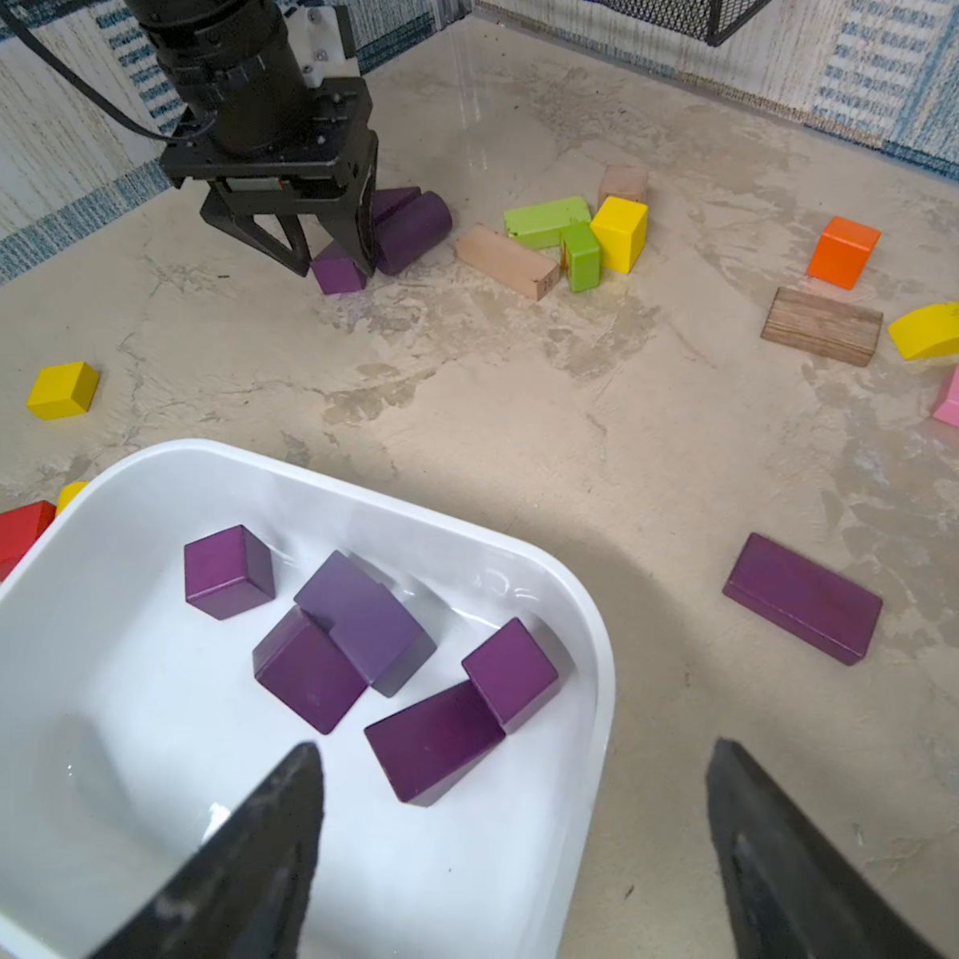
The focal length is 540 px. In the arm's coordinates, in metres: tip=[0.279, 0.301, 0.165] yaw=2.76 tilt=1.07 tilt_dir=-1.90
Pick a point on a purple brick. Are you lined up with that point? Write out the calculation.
Purple brick: at (784, 587)
Going straight down, the gripper lands at: (550, 833)
Error right in the picture ≈ 0.107 m
Error up in the picture ≈ 0.088 m
Picture right, in the arm's axes = (cos(yaw), sin(yaw)) = (cos(2.76), sin(2.76)) = (-0.928, 0.372)
Picture up, in the arm's axes = (-sin(yaw), cos(yaw)) = (-0.372, -0.928)
Move = error right × picture right + error up × picture up = 0.107 × (-0.928, 0.372) + 0.088 × (-0.372, -0.928) = (-0.132, -0.042) m
New position = tip + move = (0.279, 0.301) + (-0.132, -0.042) = (0.147, 0.259) m
Length of the move = √((-0.132)² + (-0.042)²) = 0.139 m
Lined up (within 0.02 m)? 0.139 ≥ 0.02, so no
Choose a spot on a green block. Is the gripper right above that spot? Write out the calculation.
Green block: at (582, 248)
Going straight down, the gripper lands at: (550, 833)
Error right in the picture ≈ 0.028 m
Error up in the picture ≈ 0.296 m
Picture right, in the arm's axes = (cos(yaw), sin(yaw)) = (cos(2.76), sin(2.76)) = (-0.928, 0.372)
Picture up, in the arm's axes = (-sin(yaw), cos(yaw)) = (-0.372, -0.928)
Move = error right × picture right + error up × picture up = 0.028 × (-0.928, 0.372) + 0.296 × (-0.372, -0.928) = (-0.136, -0.264) m
New position = tip + move = (0.279, 0.301) + (-0.136, -0.264) = (0.143, 0.037) m
Length of the move = √((-0.136)² + (-0.264)²) = 0.297 m
Lined up (within 0.02 m)? 0.297 ≥ 0.02, so no
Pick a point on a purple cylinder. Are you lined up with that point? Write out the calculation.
Purple cylinder: at (416, 228)
Going straight down, the gripper lands at: (550, 833)
Error right in the picture ≈ -0.084 m
Error up in the picture ≈ 0.334 m
Picture right, in the arm's axes = (cos(yaw), sin(yaw)) = (cos(2.76), sin(2.76)) = (-0.928, 0.372)
Picture up, in the arm's axes = (-sin(yaw), cos(yaw)) = (-0.372, -0.928)
Move = error right × picture right + error up × picture up = -0.084 × (-0.928, 0.372) + 0.334 × (-0.372, -0.928) = (-0.046, -0.341) m
New position = tip + move = (0.279, 0.301) + (-0.046, -0.341) = (0.233, -0.040) m
Length of the move = √((-0.046)² + (-0.341)²) = 0.344 m
Lined up (within 0.02 m)? 0.344 ≥ 0.02, so no
